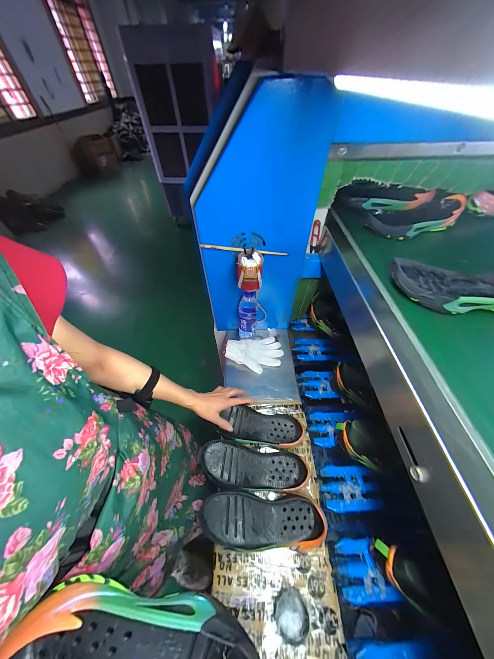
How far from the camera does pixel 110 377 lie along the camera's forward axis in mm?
400

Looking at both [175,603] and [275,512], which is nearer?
[175,603]

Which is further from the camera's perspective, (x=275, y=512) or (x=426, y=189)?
(x=426, y=189)

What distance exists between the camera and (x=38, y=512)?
6.32 inches

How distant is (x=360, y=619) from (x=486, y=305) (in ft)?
3.454

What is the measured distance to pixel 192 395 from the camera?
1.652 ft

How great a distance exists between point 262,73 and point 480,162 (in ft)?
1.572

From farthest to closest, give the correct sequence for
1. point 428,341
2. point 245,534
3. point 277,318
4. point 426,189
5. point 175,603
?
point 277,318 > point 426,189 > point 245,534 > point 428,341 > point 175,603

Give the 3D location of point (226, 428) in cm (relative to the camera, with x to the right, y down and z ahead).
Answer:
(-5.3, 25.0, 52.5)

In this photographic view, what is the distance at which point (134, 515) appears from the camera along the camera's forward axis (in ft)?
0.999

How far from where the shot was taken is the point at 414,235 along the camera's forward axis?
49.6cm

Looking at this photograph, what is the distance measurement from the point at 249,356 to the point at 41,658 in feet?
1.978

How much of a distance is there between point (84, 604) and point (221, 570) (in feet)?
1.038

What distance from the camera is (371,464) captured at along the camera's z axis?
51.6cm

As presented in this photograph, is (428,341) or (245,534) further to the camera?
(245,534)

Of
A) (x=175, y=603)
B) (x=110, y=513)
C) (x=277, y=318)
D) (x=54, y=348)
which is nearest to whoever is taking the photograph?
(x=54, y=348)

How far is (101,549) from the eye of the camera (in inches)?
10.20

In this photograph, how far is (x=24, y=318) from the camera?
0.165 m

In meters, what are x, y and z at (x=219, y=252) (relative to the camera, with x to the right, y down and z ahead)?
(-0.074, -0.207, 0.564)

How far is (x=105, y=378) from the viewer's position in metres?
0.397

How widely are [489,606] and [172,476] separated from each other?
2.115 feet

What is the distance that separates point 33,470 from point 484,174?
87.4 cm

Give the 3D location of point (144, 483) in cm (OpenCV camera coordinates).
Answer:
(-16.1, 24.2, 32.7)
